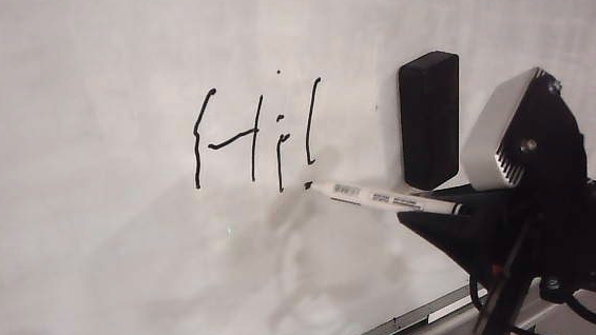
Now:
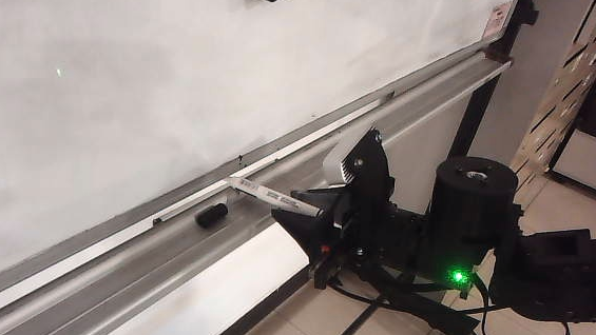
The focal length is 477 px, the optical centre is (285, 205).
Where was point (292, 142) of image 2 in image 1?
[446, 305]
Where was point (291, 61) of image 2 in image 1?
hidden
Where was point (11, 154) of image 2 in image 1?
[216, 318]
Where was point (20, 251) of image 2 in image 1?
out of view
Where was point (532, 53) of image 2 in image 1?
out of view
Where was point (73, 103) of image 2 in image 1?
[264, 277]
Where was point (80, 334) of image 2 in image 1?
out of view
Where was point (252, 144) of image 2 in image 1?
[406, 307]
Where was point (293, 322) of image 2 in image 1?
out of view
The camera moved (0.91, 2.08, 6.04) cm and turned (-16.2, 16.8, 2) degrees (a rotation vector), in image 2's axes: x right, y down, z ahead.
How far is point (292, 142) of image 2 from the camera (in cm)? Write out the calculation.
In image 1: (446, 305)
Lens distortion: small
With the camera's turn undone = (446, 305) rotated by (16.2, -16.8, -2) degrees = (299, 163)
Parallax in y = 163 - 142 = 21 px
Pixels from centre = 163 - 205 = -42 px
Depth = (focal length · move down - pixels from centre · move ahead) / parallax = (477 · 2.08 - (-42) · 6.04) / 21 = (992.16 - (-253.68)) / 21 = 1245.84 / 21 = 59.3 cm
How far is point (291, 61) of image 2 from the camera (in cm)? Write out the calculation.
In image 1: hidden, so can't triangulate
Depth by eye ≈ 51.4 cm
